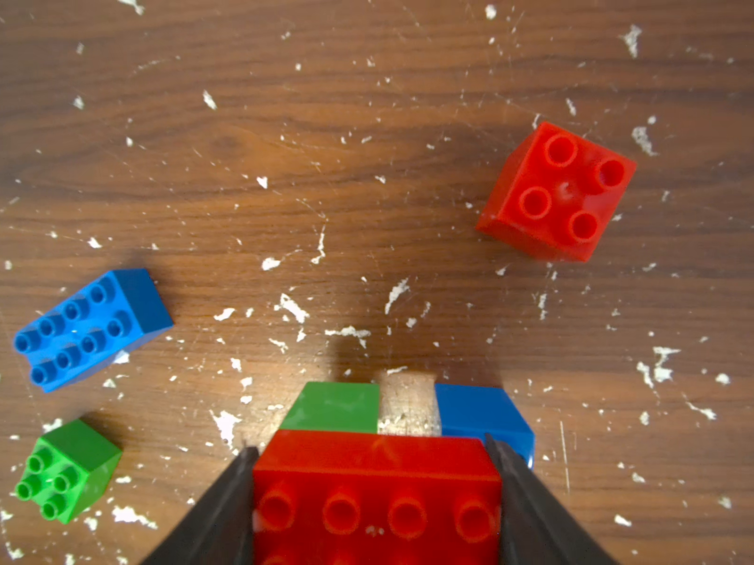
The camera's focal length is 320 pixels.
**Question:** Suppose the picture were reflected as in a mirror. Where would the gripper sit relative to the small blue brick at [115, 314], right or left?
(A) right
(B) left
**Answer:** B

**Question:** With y pointing up, when moving the mouse from the small blue brick at [115, 314] to the green square brick at [71, 464], is the vertical offset positive or negative?
(A) negative
(B) positive
**Answer:** A

**Question:** If this photo were mirrored horizontally, on which side of the gripper would the small blue brick at [115, 314] appear, right or left?
(A) left
(B) right
**Answer:** B

